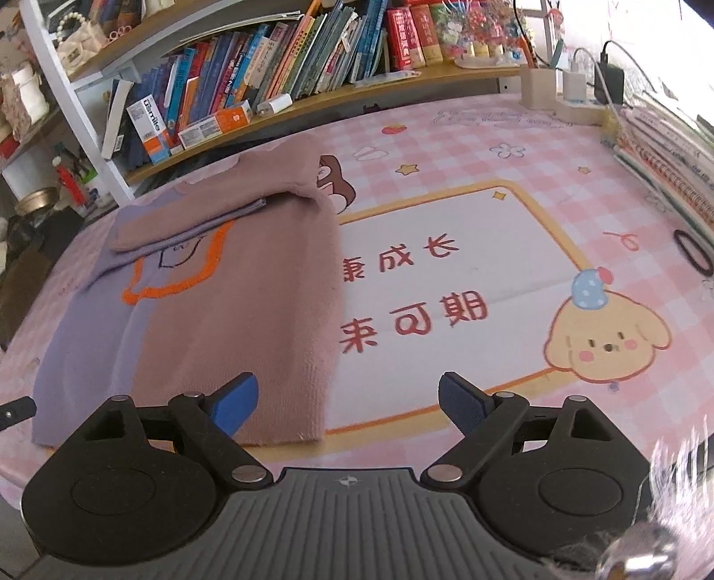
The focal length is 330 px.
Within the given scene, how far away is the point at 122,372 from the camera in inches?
9.25

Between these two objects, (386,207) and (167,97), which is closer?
(386,207)

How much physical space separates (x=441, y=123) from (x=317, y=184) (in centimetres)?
21.3

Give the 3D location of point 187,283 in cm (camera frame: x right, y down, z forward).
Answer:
(-15.3, -1.4, 29.5)

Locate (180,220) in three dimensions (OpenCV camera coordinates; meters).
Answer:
(-0.210, -0.098, 0.376)

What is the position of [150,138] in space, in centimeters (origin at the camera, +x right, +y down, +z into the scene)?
(-39.5, -32.2, 53.0)

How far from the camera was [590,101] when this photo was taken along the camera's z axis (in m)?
0.333

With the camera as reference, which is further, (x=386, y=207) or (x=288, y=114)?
(x=288, y=114)

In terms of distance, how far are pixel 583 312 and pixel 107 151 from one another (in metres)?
0.764

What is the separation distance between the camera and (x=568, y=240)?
21.9 centimetres

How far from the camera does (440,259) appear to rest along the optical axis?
0.241m

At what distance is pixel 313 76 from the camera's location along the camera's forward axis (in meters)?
0.534

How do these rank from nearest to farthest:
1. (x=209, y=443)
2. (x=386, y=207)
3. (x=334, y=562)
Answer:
(x=334, y=562) < (x=209, y=443) < (x=386, y=207)

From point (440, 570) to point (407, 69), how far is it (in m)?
0.703

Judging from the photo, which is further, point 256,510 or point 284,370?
point 284,370

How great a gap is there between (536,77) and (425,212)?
35.3cm

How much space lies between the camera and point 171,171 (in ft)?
2.132

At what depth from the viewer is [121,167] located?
574 mm

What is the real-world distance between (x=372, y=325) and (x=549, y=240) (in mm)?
156

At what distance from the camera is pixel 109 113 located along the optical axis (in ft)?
1.478

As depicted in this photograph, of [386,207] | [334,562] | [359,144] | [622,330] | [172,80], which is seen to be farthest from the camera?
[172,80]

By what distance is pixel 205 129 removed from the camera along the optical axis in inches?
21.23

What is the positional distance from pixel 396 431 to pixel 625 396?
0.448 feet
